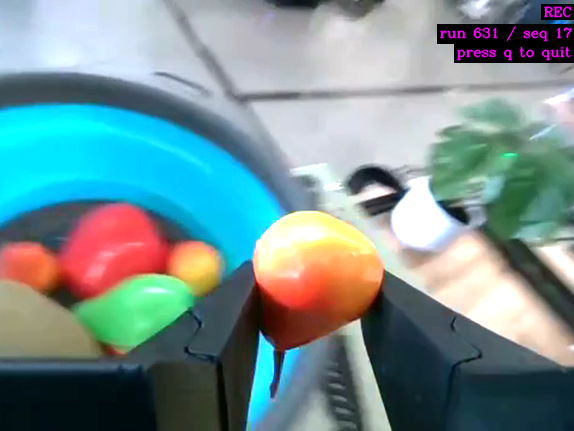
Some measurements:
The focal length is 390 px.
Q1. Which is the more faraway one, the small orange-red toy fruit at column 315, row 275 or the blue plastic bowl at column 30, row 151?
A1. blue plastic bowl

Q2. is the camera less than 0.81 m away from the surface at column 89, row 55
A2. no

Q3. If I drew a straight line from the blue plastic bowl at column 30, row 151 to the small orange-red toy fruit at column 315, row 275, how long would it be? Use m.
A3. 0.18

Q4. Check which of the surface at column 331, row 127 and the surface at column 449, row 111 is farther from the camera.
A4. surface at column 449, row 111

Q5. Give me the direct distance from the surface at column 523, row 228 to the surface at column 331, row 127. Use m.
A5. 2.11

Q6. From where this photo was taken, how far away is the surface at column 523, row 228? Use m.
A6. 0.44

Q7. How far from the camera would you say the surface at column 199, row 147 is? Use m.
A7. 0.22

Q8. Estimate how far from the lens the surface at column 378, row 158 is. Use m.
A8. 2.44

